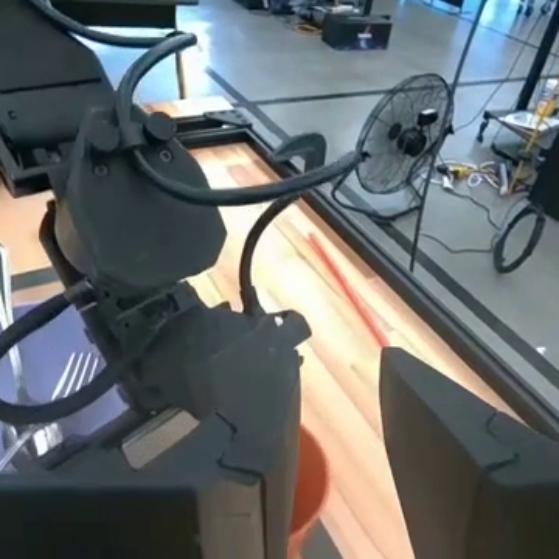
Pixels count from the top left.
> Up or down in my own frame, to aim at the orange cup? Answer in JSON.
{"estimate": "down"}
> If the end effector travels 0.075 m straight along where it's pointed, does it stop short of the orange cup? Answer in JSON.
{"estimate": true}
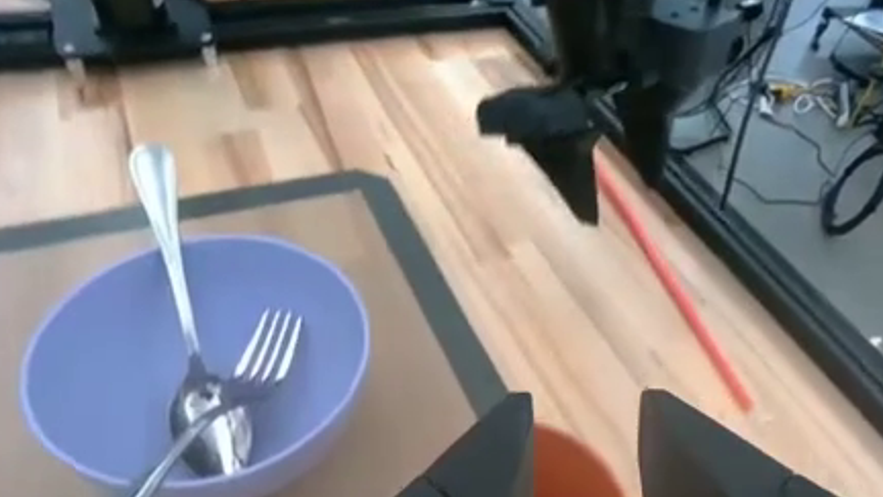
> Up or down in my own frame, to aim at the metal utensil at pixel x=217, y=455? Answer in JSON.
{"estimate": "down"}
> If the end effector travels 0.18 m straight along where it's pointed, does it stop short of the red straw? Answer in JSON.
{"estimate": true}
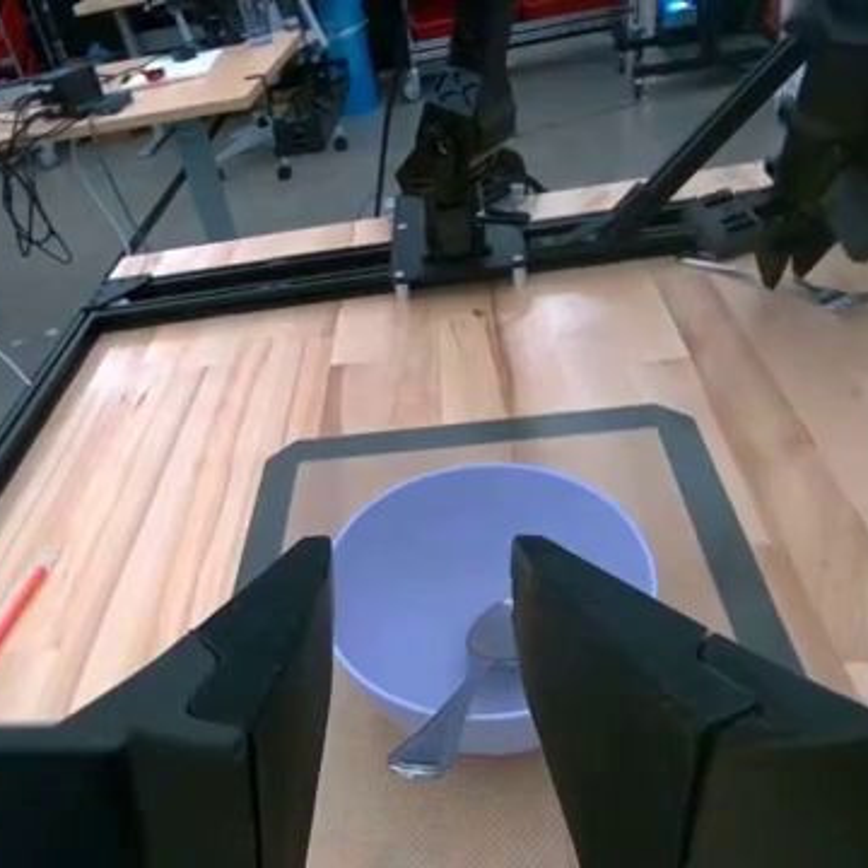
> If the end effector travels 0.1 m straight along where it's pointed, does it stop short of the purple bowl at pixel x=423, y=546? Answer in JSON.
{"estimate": true}
